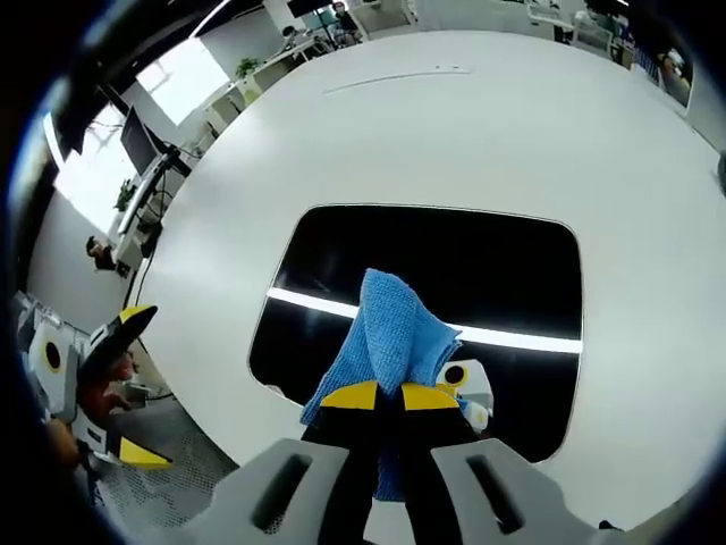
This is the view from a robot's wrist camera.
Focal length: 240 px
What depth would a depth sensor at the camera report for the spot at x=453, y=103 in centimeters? 23.8 cm
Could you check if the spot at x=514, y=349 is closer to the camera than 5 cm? no
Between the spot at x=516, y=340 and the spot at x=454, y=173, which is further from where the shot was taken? the spot at x=454, y=173
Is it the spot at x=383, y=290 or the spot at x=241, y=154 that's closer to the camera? the spot at x=383, y=290
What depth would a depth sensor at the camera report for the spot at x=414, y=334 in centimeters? 11.5 cm
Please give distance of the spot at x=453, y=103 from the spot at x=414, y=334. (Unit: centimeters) 29.1 cm
